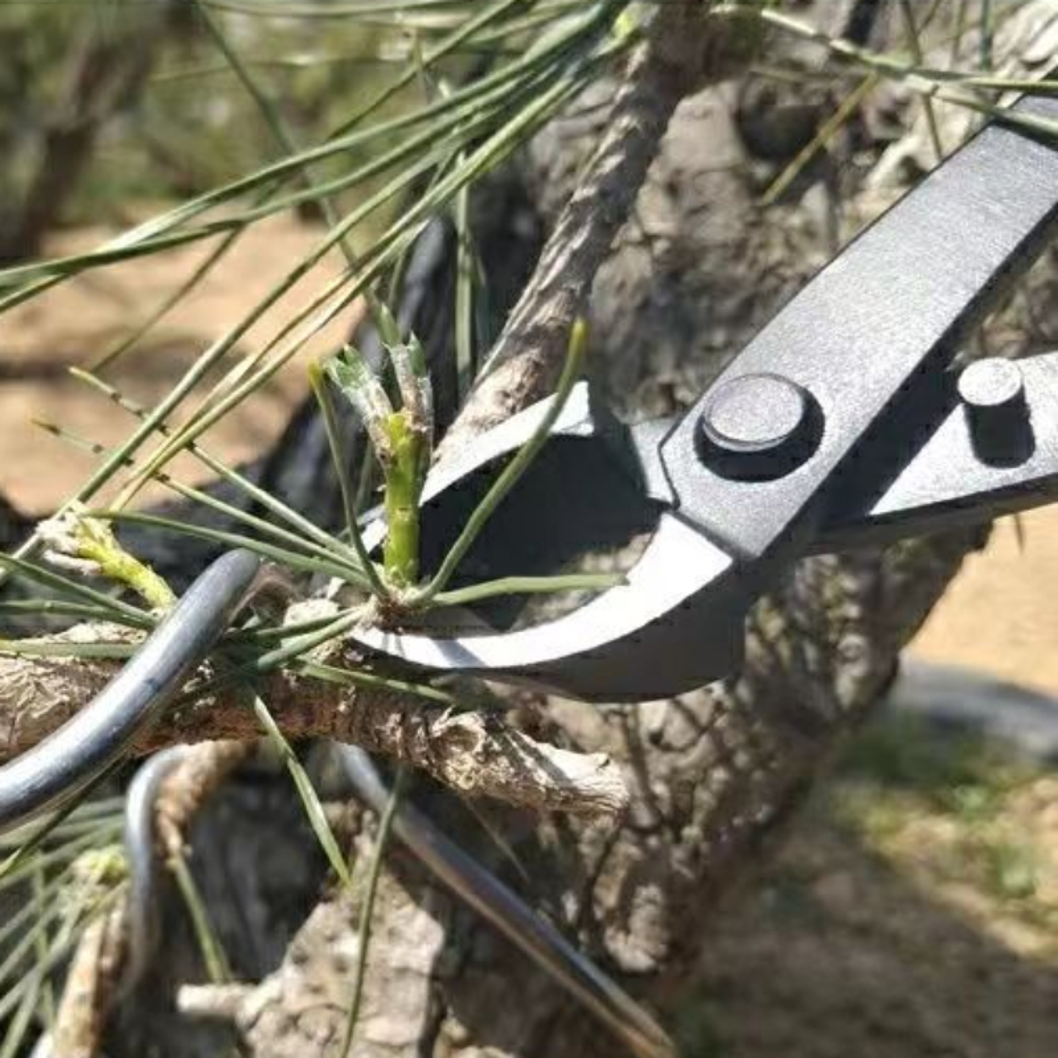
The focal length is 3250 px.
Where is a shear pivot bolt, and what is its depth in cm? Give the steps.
Location: (758, 427)
Opposite edges: (702, 443), (816, 409)
Size in pixels = √((816 - 702)² + (443 - 409)²) = 119 px
Physical size ≈ 1.1 cm
Depth = focal length × physical size / size in pixels = 3250 × 1.1 / 119 = 30.0 cm
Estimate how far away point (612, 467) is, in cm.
31.5
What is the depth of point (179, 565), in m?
0.41
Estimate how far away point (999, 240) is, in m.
0.33
